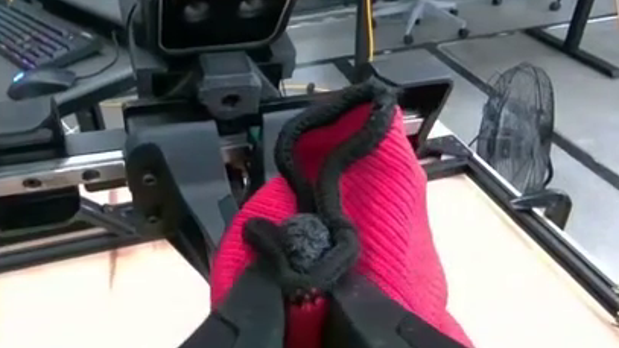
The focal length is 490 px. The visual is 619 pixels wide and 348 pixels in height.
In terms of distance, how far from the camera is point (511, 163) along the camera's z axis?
1.712 m

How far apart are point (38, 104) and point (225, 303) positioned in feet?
0.404

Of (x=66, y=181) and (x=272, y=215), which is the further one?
(x=66, y=181)

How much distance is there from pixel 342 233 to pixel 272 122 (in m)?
0.088

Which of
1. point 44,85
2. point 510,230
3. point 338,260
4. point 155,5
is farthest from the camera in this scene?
point 44,85

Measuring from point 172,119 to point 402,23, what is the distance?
12.017 feet

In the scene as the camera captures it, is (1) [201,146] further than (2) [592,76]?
No

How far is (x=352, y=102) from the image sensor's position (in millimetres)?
112

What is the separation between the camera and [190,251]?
172 mm

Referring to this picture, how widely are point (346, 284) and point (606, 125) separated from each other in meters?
2.892

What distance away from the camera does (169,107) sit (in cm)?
17.5

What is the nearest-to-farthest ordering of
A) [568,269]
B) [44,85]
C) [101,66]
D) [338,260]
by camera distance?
[338,260] → [568,269] → [44,85] → [101,66]

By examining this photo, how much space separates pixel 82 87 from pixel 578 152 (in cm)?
223.2

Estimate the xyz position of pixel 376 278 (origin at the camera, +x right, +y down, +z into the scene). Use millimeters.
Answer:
(12, 20, 96)

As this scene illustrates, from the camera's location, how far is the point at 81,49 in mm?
984

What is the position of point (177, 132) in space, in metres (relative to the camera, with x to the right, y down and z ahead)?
(-0.044, -0.014, 0.159)

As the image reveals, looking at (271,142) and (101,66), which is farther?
(101,66)

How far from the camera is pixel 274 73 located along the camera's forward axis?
193mm

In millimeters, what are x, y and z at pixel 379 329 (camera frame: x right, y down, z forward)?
(10, 22, 70)

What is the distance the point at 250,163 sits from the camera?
18.7cm

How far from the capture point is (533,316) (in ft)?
1.878

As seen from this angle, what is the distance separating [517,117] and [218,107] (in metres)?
1.756

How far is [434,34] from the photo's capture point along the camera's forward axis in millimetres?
3496
